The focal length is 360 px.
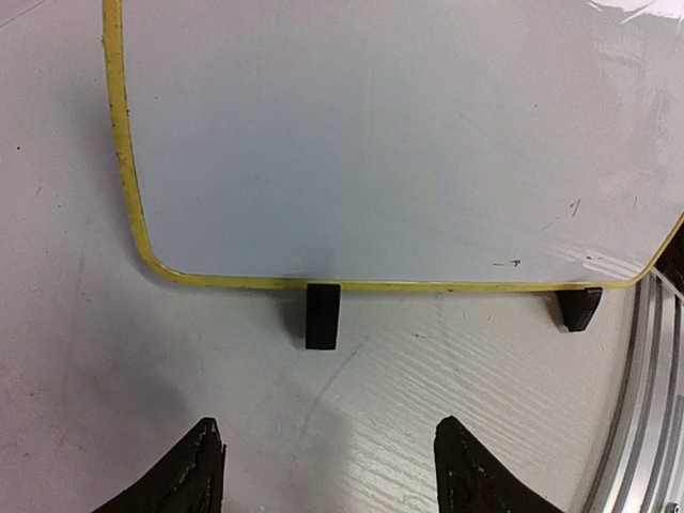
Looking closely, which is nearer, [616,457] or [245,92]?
[245,92]

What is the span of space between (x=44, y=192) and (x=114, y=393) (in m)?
0.133

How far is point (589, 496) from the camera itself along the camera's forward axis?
13.8 cm

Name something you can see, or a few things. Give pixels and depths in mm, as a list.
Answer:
- board (374, 139): 116 mm

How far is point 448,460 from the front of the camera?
8.2 cm

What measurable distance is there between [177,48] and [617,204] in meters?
0.197

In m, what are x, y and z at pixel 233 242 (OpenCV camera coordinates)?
(-0.038, -0.003, 0.136)

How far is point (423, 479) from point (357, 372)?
0.060m

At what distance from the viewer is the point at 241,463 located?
132 millimetres

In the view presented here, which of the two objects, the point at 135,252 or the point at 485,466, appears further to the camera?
the point at 135,252

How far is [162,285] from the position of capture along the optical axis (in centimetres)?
16.2

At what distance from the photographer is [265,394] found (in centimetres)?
14.8

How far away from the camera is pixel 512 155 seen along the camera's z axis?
123mm

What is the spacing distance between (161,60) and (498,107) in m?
0.111

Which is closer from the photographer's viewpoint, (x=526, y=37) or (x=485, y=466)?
(x=485, y=466)

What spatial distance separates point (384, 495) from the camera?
134mm

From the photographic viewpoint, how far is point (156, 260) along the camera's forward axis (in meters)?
0.138

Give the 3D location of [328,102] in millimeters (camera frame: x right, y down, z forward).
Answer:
(-1, -46, 107)
